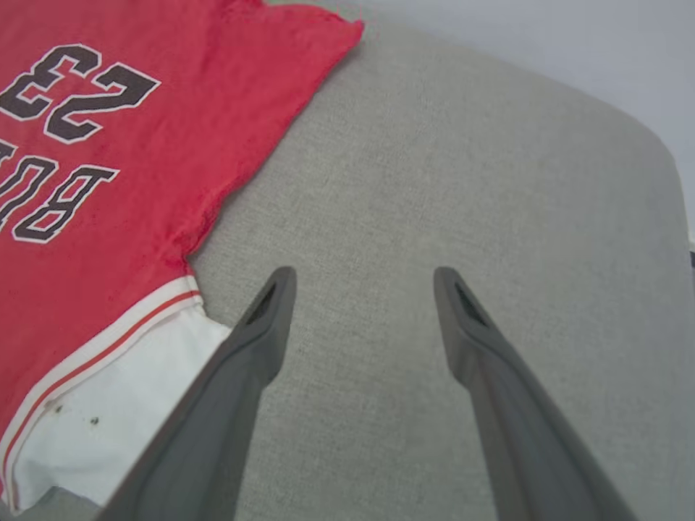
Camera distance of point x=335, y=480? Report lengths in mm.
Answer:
It's about 208 millimeters away.
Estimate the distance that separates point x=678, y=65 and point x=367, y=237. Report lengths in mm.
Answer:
Close to 515 millimeters.
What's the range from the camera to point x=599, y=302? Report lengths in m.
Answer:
About 0.267 meters.
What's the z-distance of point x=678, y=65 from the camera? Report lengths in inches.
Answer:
That's 17.0 inches.
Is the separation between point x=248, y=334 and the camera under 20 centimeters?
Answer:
yes
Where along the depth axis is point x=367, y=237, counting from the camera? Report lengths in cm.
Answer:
Point x=367, y=237 sits about 25.5 centimeters away.
